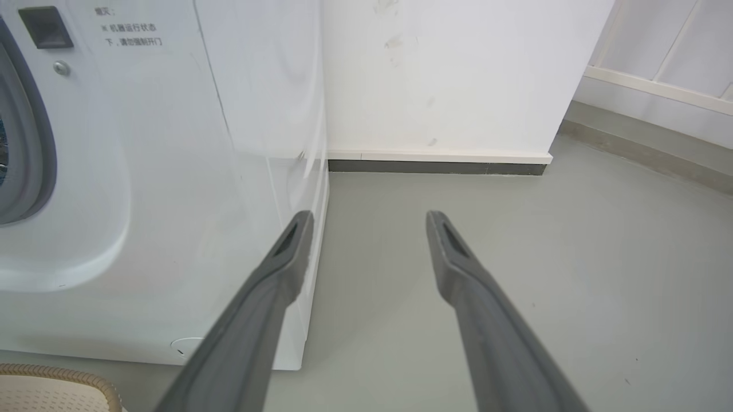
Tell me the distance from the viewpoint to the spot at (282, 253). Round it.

approximately 4 inches

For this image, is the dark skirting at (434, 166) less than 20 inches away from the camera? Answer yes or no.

no

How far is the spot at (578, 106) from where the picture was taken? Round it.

approximately 49 inches

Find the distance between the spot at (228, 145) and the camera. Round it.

approximately 7 inches

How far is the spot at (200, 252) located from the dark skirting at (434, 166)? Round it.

approximately 30 inches

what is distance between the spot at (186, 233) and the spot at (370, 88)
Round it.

approximately 25 inches

